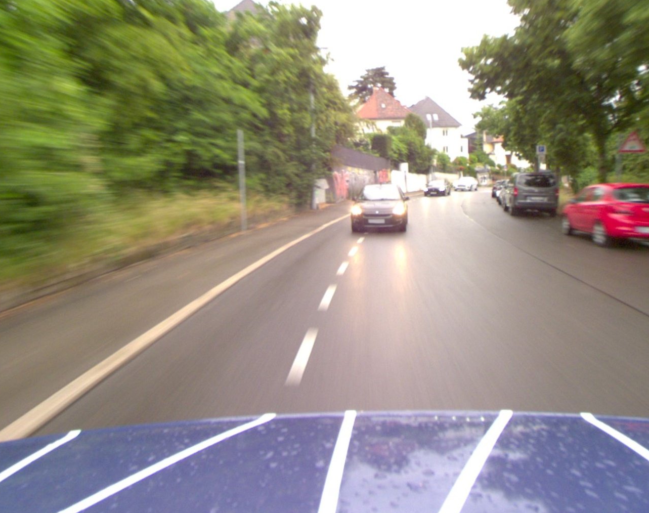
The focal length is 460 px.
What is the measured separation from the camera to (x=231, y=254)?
1069 centimetres

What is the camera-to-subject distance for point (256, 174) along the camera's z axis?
58.5ft

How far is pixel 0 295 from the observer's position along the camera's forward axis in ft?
19.0

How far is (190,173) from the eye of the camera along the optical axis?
16945 mm

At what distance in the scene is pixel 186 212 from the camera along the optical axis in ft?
33.1

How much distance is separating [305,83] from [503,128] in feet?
81.3

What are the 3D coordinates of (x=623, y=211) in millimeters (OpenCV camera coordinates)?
(6503, -961, 9567)

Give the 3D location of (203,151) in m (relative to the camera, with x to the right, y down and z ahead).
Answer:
(-3.48, -3.09, 13.26)

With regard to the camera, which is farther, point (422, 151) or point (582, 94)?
point (422, 151)

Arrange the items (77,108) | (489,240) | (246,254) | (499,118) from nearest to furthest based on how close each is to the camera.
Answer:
1. (77,108)
2. (246,254)
3. (489,240)
4. (499,118)

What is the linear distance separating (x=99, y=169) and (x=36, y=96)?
2.64 m

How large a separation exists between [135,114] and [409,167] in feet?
138

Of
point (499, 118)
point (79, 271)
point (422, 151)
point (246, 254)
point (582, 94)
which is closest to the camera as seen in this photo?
point (79, 271)

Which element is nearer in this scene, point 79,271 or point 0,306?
point 0,306

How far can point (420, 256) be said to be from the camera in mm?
10218

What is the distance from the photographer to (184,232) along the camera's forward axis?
35.8 feet

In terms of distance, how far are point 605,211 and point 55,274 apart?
1052cm

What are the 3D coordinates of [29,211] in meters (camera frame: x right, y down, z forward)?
(-3.98, -0.64, 6.48)

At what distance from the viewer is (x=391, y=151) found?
41747 millimetres

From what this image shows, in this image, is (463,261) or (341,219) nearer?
(463,261)

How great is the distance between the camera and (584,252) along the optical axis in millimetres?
10411

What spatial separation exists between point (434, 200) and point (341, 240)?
74.2 feet

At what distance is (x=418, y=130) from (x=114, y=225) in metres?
49.3
